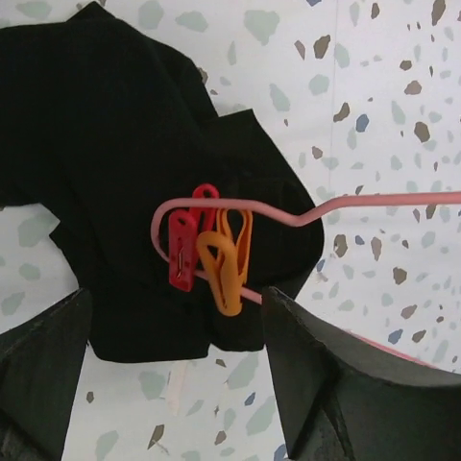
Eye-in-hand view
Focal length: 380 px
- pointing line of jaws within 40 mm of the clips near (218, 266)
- Yep.
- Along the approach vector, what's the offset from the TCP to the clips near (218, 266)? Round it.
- I'd say 0.02 m.
